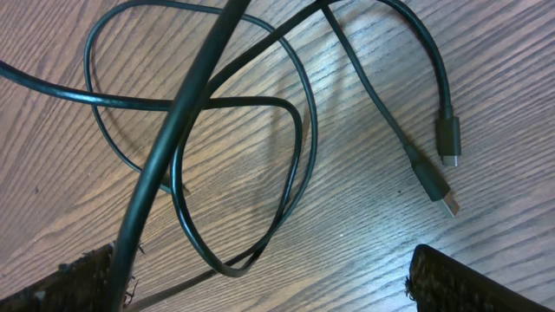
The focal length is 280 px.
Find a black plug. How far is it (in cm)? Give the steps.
Position in the image: (432, 181)
Edges: (410, 144), (453, 216)
Span in the image = sqrt((453 - 410)^2 + (216 - 144)^2) = 84 px
True span: about 5.5 cm
Distance = focal length * true span / span in the image = 280 * 5.5 / 84 = 18.3 cm
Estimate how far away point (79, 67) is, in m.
0.241
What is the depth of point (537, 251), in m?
0.171
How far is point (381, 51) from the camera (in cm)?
17.0
